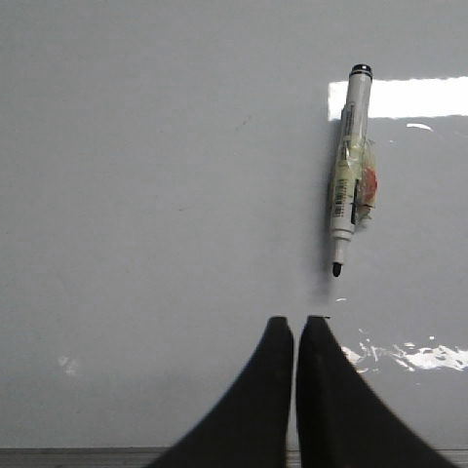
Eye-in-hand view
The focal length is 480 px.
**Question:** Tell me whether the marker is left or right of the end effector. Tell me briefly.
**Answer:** Right, judging by the image.

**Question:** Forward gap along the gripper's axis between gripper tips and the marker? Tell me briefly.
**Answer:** It's 17.8 centimetres.

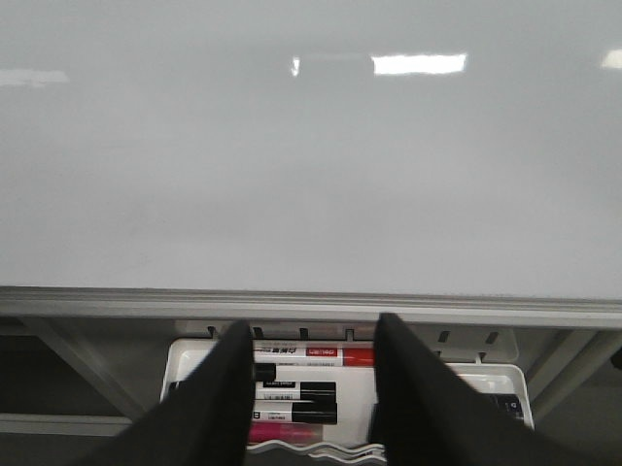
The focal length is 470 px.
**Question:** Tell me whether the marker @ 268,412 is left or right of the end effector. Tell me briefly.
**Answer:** Left, judging by the image.

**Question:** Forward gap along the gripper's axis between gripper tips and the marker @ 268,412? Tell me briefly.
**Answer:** It's 22.0 centimetres.

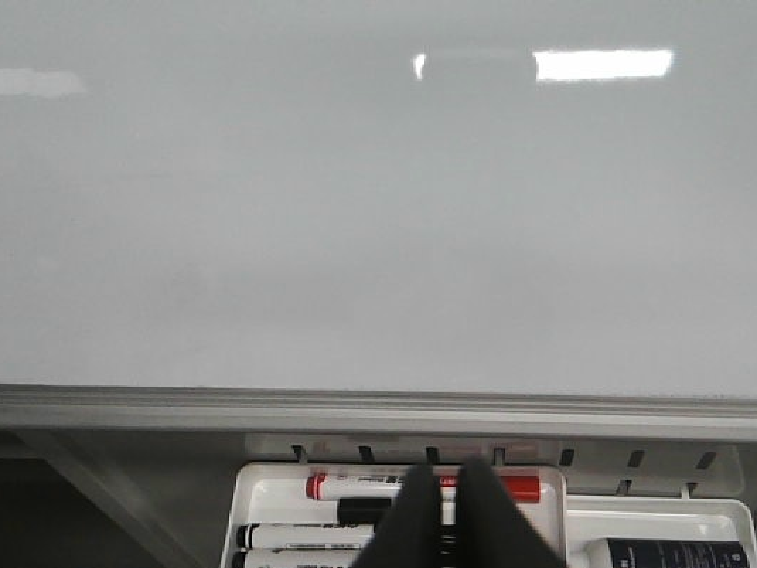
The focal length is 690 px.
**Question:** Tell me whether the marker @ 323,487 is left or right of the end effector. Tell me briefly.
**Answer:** Left, judging by the image.

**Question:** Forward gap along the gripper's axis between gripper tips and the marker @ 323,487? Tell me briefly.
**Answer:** It's 26.8 centimetres.

